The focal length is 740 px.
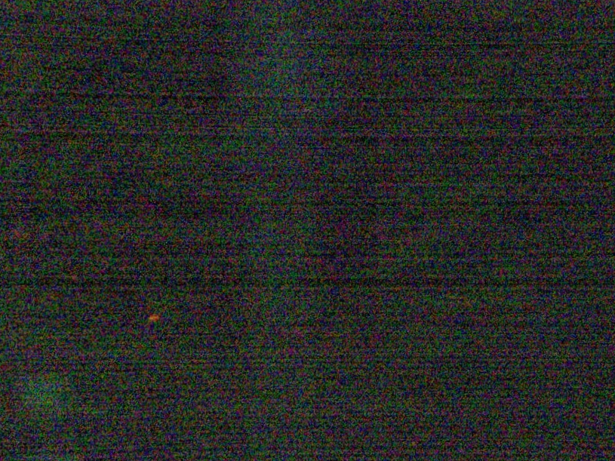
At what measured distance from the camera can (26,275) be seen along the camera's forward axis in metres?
14.9

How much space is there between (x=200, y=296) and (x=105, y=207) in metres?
2.10

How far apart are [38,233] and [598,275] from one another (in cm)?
1056

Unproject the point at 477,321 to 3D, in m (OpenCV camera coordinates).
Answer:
(1.61, 0.83, 6.86)

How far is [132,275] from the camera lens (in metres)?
12.1

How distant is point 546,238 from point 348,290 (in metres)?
2.21

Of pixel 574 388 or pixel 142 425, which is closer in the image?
pixel 574 388

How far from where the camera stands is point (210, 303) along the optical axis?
35.6ft

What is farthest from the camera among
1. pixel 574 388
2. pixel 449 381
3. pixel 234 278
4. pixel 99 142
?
pixel 99 142

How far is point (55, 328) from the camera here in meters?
14.4

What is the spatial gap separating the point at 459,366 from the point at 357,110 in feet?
9.66

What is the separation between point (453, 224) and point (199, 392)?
347cm

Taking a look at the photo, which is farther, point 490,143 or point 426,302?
point 426,302

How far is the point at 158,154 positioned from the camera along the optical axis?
10303mm

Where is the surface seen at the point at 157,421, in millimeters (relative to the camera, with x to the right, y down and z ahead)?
(-1544, 1936, 8046)

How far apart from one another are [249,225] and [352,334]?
2345mm

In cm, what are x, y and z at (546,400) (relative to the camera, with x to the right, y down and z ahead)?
(201, 138, 598)

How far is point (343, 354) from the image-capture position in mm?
8177

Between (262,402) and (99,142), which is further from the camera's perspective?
(99,142)

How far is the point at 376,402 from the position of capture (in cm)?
697

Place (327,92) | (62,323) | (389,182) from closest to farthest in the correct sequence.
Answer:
1. (327,92)
2. (389,182)
3. (62,323)

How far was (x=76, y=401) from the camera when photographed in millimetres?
9345

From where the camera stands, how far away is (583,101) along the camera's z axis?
585 centimetres
